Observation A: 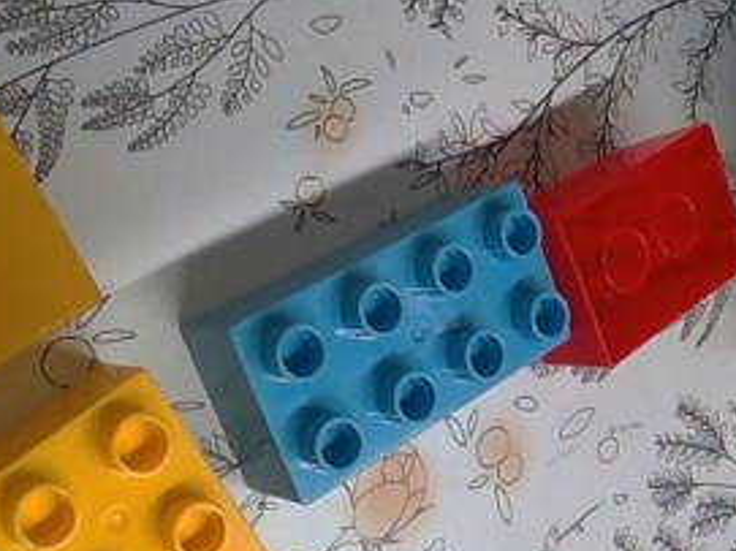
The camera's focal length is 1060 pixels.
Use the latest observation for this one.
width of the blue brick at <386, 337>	3.1 cm
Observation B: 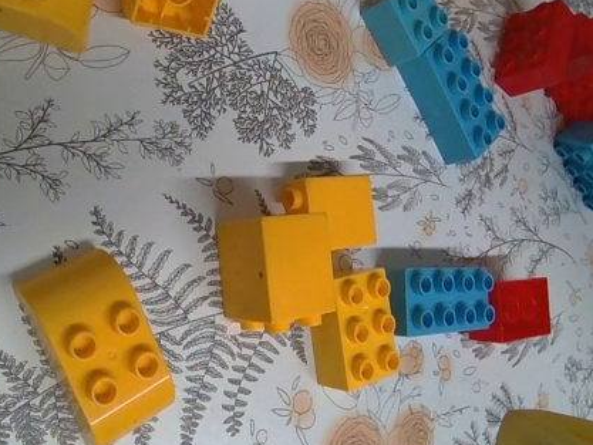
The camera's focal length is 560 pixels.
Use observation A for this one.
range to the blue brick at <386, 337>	17.6 cm
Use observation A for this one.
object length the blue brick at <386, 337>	6.6 cm
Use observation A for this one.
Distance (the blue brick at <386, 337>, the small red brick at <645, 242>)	6.1 cm
